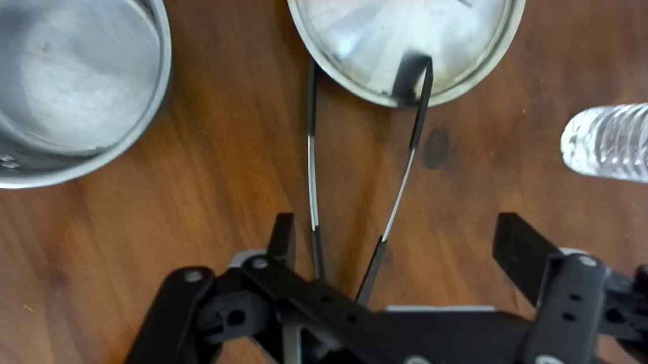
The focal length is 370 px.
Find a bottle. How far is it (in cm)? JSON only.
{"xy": [608, 142], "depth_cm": 30.5}
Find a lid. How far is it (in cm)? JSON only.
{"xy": [400, 32], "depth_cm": 27.8}
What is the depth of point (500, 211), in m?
0.35
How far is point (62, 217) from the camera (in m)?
0.27
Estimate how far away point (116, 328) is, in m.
0.29
